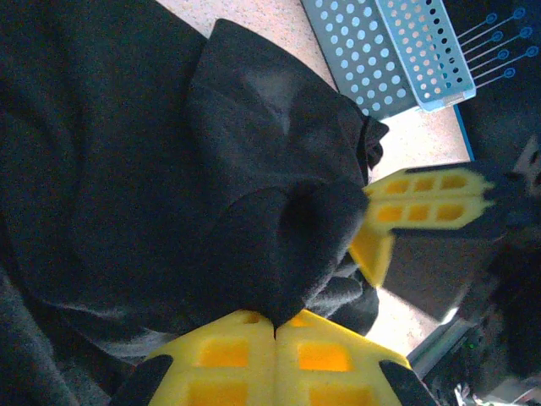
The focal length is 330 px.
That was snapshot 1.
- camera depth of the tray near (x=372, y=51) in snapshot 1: 341 mm.
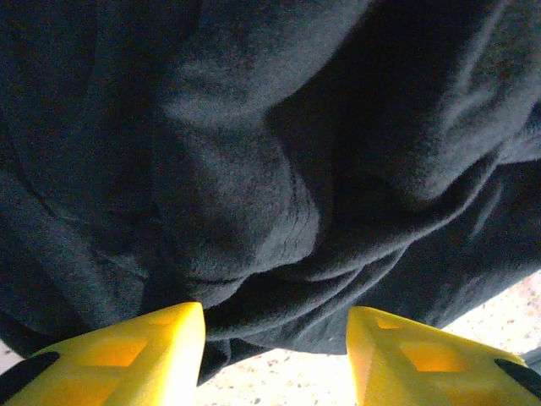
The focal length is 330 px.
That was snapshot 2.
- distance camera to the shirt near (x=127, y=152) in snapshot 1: 181 mm.
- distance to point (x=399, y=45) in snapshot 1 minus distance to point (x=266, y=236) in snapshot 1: 400 mm.
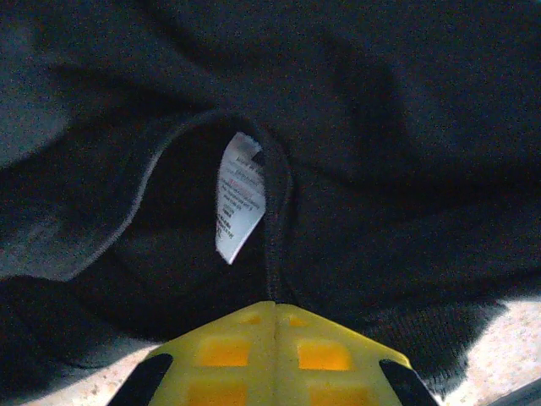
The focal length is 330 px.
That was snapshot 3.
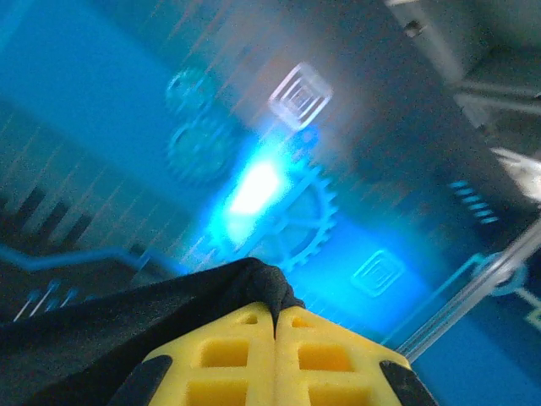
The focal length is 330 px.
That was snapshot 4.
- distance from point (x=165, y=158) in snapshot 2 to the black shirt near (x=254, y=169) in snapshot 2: 23 mm.
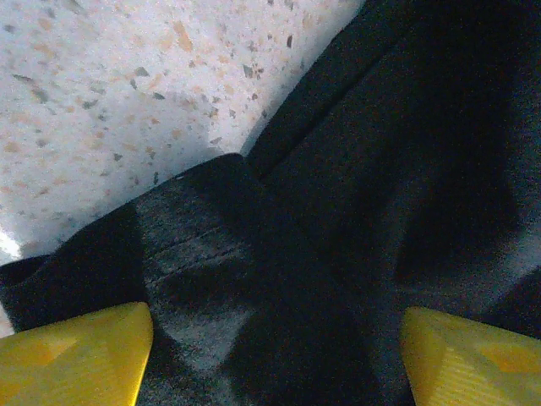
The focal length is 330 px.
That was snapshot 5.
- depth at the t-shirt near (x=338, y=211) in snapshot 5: 112 mm.
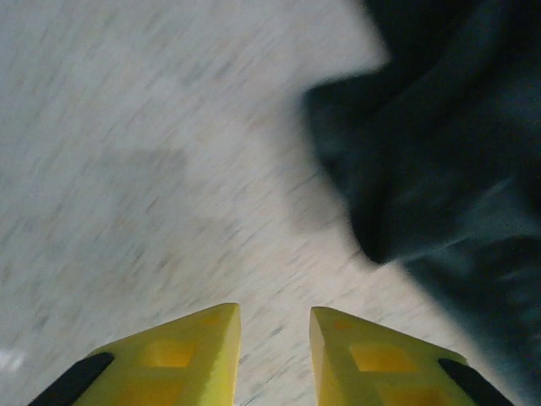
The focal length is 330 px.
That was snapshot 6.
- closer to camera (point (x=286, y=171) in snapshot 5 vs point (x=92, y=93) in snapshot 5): Point (x=92, y=93) in snapshot 5.
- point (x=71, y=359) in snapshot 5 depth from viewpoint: 62 mm.
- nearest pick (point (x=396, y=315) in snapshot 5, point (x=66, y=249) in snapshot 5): Point (x=66, y=249) in snapshot 5.
